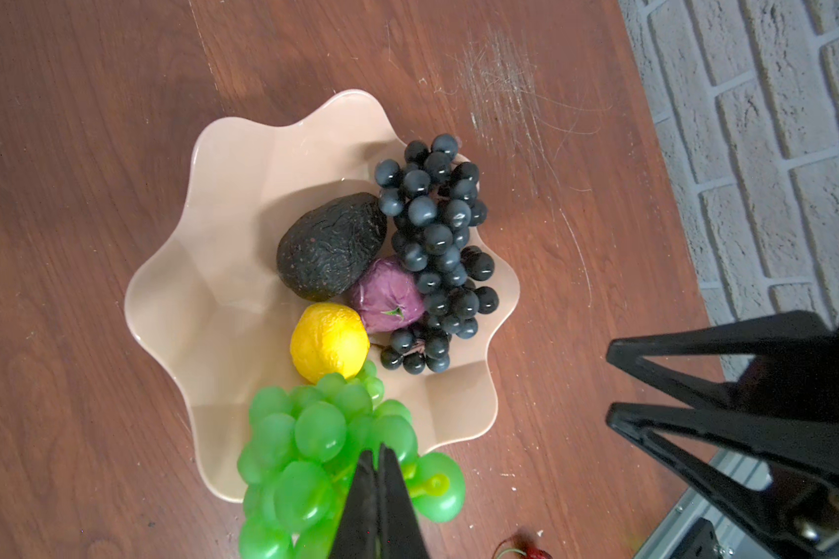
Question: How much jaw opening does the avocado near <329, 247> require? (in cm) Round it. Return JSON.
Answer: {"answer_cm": 5}

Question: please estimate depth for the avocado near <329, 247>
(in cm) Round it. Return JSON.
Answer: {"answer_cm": 21}

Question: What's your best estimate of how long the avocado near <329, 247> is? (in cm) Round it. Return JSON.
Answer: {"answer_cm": 8}

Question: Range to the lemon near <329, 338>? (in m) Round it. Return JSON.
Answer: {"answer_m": 0.21}

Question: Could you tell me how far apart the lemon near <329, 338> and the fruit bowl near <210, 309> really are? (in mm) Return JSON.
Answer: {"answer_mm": 75}

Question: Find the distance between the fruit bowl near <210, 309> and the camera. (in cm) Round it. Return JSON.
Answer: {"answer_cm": 21}

